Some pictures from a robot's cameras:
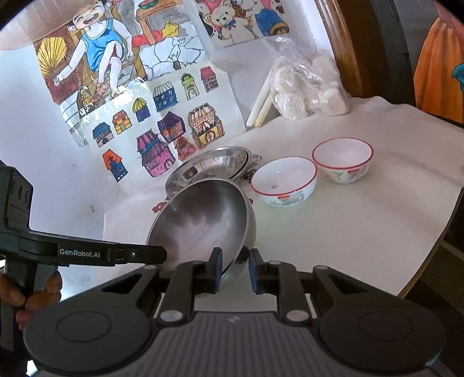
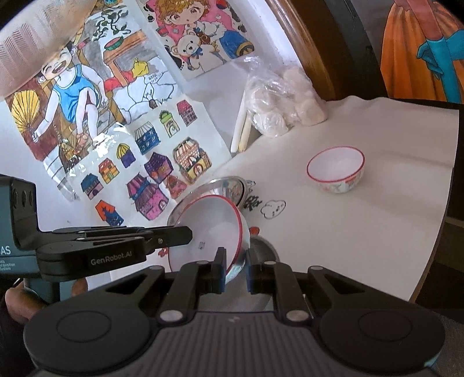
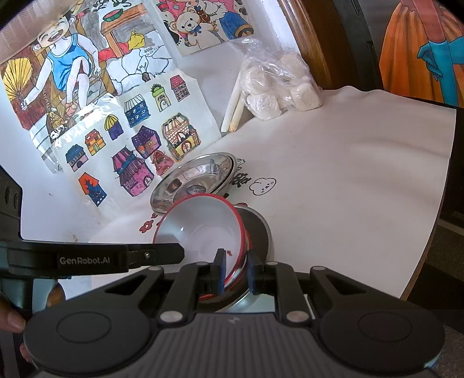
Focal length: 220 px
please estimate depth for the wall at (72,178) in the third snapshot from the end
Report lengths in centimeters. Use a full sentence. The estimated depth of the wall at (72,178) in the third snapshot from the end from the camera is 42.5 cm.
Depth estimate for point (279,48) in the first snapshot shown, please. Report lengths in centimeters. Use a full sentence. In camera coordinates, point (279,48) in the first snapshot shown has a depth of 47.7 cm.
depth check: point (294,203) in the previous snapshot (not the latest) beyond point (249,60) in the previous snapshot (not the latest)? No.
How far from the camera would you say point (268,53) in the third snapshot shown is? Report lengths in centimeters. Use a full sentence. Seen from the camera, point (268,53) in the third snapshot shown lies at a depth of 42.6 cm.
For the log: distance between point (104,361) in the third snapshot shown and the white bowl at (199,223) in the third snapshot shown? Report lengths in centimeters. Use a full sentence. The actual distance between point (104,361) in the third snapshot shown and the white bowl at (199,223) in the third snapshot shown is close to 15.5 cm.
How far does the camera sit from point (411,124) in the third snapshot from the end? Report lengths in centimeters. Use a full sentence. Relative to the camera, point (411,124) in the third snapshot from the end sits at a depth of 31.8 cm.
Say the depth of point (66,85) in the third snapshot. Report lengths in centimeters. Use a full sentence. The distance from the camera to point (66,85) in the third snapshot comes out to 30.4 cm.
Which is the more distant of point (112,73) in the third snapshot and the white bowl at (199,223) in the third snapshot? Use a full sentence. Between point (112,73) in the third snapshot and the white bowl at (199,223) in the third snapshot, the object deeper in the scene is point (112,73) in the third snapshot.
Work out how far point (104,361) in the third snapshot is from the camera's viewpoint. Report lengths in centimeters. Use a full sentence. Point (104,361) in the third snapshot is at a depth of 3.2 cm.
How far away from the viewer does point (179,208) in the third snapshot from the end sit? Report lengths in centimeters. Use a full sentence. Measured from the camera, point (179,208) in the third snapshot from the end is 21.4 cm away.
